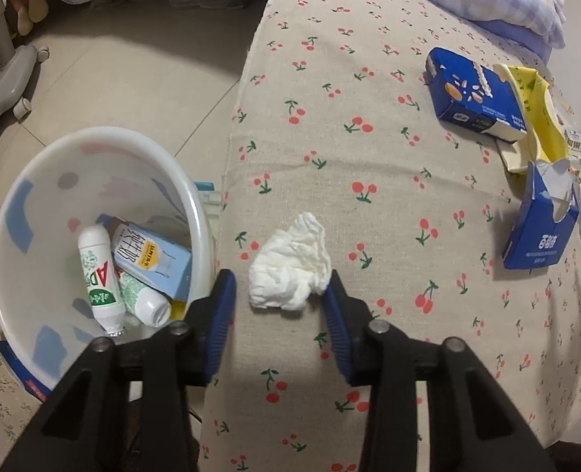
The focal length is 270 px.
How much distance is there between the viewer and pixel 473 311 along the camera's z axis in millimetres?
127

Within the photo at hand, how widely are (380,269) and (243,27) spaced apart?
76.9 centimetres

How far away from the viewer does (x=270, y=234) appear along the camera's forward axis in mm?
133

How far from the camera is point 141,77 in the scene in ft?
1.629

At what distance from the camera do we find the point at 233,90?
1.686 feet

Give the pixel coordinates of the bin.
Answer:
(30, 181)

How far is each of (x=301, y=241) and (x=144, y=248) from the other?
18.9 cm

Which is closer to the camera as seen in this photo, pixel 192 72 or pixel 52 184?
pixel 52 184

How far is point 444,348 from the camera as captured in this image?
0.226 ft

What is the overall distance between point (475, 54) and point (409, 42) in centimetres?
11.4

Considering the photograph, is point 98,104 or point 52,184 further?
point 98,104

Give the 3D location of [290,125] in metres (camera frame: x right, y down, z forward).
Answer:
(0.000, -0.066, 0.149)

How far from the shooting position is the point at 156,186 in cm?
20.3

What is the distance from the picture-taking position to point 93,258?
0.678 ft

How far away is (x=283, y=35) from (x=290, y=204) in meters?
0.150

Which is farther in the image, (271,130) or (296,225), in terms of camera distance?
(271,130)

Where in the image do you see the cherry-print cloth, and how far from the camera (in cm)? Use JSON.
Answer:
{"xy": [374, 156], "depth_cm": 14.4}

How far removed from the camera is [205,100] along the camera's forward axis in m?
0.500

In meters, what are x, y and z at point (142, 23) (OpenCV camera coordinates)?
(-0.476, -0.676, 0.546)
